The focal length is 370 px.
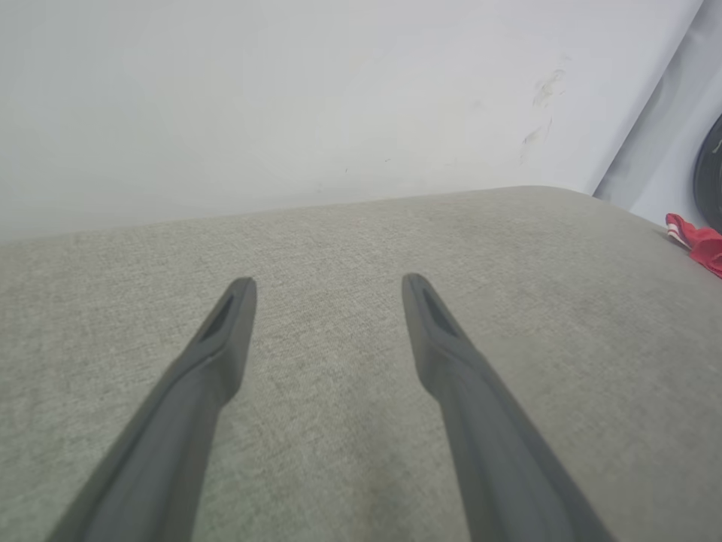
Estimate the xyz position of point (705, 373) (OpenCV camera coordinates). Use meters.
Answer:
(0.193, 0.057, 0.207)

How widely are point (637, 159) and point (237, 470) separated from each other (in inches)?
47.29

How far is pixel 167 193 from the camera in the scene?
38.2cm

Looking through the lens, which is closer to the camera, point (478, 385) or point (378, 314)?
point (478, 385)

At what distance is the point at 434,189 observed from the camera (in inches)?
25.09

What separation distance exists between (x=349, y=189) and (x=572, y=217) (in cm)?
28.1

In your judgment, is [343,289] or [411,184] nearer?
[343,289]

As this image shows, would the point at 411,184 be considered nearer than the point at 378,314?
No

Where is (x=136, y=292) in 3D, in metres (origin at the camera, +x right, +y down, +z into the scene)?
(-0.111, 0.011, 0.179)

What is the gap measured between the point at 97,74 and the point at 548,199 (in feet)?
1.564

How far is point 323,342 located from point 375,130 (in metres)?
0.398

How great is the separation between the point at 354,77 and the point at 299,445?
1.393 feet

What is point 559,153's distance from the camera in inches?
32.21

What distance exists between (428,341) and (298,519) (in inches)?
2.76

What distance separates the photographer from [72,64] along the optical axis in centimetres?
27.9

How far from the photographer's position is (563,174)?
883mm

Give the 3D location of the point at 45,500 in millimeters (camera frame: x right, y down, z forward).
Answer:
(-88, 64, 98)

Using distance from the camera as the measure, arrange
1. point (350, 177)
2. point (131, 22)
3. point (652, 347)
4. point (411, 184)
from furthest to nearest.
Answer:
1. point (411, 184)
2. point (350, 177)
3. point (131, 22)
4. point (652, 347)

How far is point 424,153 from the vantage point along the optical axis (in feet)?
1.893

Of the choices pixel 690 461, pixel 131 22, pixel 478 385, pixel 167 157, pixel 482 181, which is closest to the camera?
pixel 478 385

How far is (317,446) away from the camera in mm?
128

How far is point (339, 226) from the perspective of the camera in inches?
11.21

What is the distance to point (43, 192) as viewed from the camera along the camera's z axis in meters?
0.316
